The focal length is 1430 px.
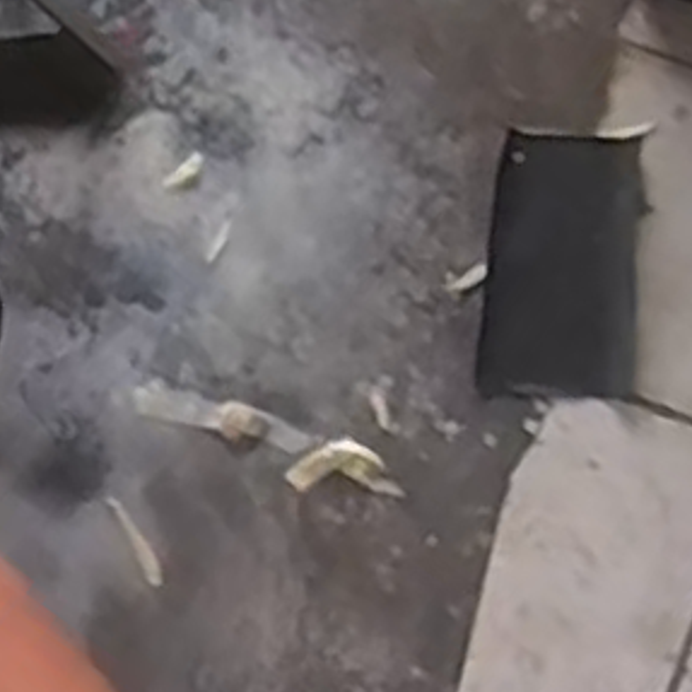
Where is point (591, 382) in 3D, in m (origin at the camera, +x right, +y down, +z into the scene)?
(0.213, 0.031, 1.236)

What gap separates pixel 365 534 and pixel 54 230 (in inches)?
15.62

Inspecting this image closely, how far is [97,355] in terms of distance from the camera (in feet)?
4.217

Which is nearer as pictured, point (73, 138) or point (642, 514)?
point (642, 514)

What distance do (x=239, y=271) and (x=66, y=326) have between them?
16.2 cm

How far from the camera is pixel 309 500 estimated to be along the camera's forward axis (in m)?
1.231

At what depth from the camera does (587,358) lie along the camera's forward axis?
124.1 cm

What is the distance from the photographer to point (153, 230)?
1.311 meters

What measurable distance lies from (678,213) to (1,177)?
2.006 feet

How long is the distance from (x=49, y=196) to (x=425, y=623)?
51.4 cm

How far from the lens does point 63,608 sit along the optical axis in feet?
3.997

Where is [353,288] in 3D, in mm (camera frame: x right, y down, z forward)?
(7, -51, 1289)

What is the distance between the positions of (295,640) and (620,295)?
40.9 cm

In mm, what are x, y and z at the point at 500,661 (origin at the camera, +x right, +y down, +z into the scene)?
(130, 266, 1190)

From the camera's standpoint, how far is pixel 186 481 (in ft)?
4.087

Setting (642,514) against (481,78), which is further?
(481,78)

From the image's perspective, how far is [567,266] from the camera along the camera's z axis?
1275mm

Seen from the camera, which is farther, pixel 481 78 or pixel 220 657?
pixel 481 78

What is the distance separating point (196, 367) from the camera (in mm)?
1276

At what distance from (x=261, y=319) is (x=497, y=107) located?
0.294m

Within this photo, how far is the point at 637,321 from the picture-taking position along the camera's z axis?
123.0cm
